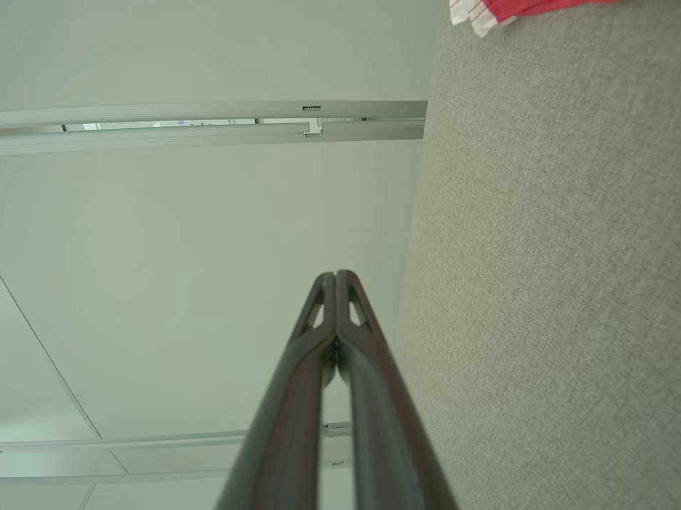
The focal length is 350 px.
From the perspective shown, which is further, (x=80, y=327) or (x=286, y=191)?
(x=80, y=327)

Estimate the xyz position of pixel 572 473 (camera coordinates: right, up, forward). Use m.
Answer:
(0.117, -0.110, 0.176)

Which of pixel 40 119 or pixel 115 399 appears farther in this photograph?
pixel 115 399

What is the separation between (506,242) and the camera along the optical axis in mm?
222

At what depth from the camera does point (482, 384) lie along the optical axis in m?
0.259

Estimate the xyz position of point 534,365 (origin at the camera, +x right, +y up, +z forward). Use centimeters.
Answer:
(10.9, -6.2, 20.0)

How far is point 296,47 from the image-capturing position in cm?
61.3

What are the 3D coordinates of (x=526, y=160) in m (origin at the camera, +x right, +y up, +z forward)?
(0.106, 0.054, 0.202)

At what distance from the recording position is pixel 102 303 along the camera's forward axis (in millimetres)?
844

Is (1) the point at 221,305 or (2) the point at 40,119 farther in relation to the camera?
(1) the point at 221,305

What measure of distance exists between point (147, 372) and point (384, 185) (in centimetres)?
85.1

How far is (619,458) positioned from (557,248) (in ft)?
0.315

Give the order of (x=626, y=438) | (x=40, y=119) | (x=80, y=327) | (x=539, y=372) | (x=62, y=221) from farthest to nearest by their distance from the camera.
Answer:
(x=80, y=327), (x=62, y=221), (x=40, y=119), (x=539, y=372), (x=626, y=438)

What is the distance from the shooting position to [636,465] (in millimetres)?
142

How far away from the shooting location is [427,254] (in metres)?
0.372

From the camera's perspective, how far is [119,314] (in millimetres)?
870

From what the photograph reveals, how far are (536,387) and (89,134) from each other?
79.1cm

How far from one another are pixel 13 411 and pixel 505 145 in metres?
1.490

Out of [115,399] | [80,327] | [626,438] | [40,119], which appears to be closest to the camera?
[626,438]

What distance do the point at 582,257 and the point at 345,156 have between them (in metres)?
0.601

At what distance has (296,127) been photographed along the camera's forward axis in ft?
2.235

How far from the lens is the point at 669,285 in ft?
0.416

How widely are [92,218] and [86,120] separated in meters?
0.211
